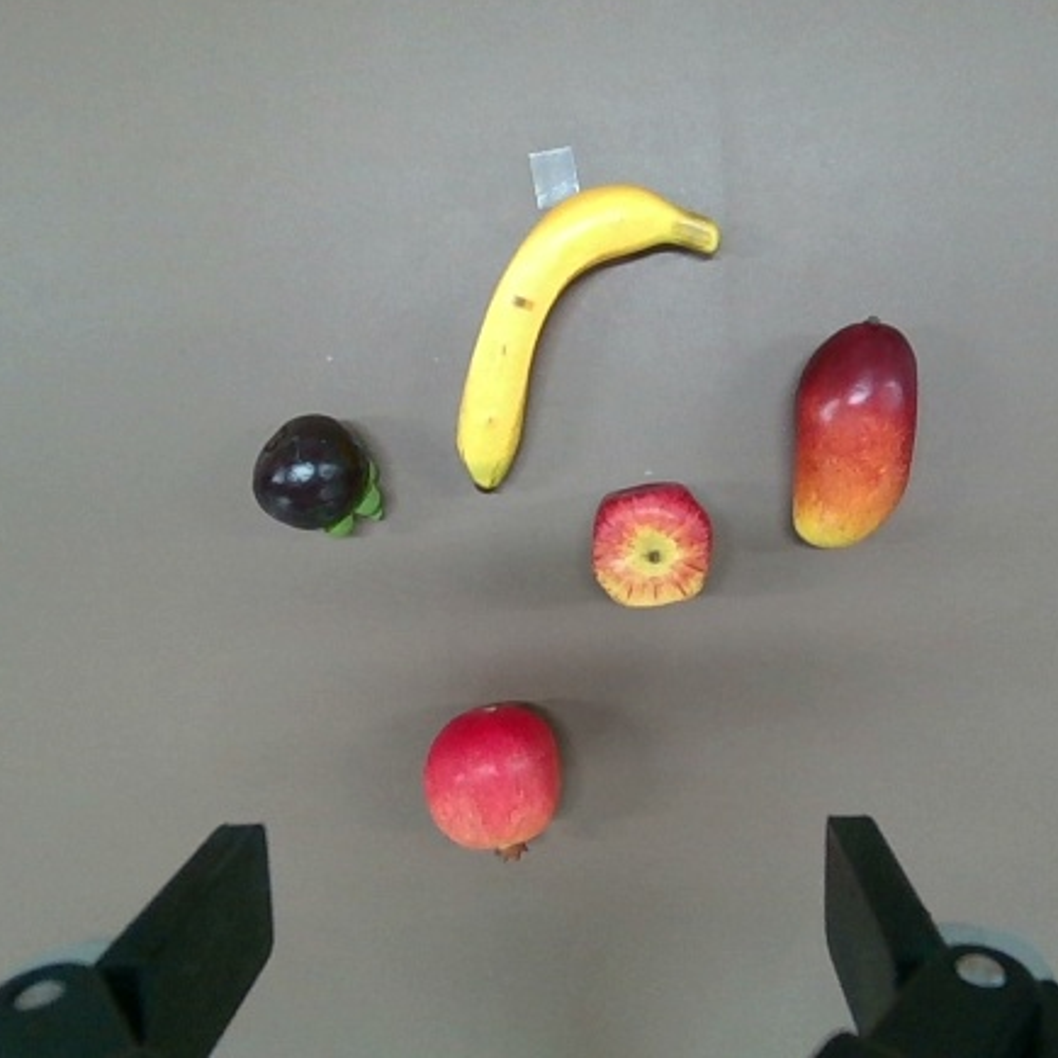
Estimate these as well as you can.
(1) Which direction on screen, down or up, brings the pomegranate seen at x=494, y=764 to the banana?
Solution: Up
(2) The pomegranate wider than 17 cm? Yes or no?
Solution: No
(3) With respect to the picture, does the pomegranate head down or up to reach the small white tag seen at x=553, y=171?
Solution: Up
